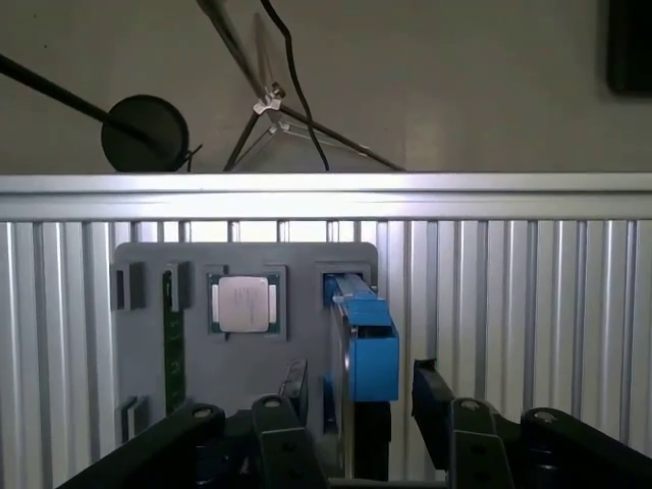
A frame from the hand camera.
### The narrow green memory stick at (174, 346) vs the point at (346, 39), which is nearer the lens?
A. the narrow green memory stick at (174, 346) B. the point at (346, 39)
A

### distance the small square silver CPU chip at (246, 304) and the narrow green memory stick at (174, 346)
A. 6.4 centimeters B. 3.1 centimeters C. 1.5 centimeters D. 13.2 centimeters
A

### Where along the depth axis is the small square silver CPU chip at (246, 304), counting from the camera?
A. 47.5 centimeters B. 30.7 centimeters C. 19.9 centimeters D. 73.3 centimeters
B

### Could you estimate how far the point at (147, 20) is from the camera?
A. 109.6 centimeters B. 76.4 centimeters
A

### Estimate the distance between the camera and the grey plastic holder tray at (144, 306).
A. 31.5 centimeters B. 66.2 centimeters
A

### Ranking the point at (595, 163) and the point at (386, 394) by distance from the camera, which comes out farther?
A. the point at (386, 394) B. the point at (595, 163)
B

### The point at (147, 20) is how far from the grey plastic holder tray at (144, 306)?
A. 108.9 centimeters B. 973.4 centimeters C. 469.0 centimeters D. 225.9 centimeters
A

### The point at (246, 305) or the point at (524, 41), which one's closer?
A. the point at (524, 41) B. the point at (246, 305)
B

